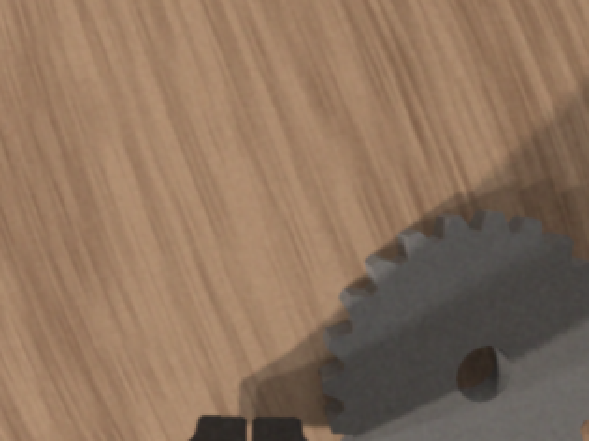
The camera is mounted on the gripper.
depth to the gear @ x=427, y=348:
10 centimeters
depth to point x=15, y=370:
10 centimeters
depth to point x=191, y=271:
10 centimeters
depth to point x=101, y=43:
10 centimeters
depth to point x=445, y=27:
10 centimeters
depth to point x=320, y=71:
10 centimeters
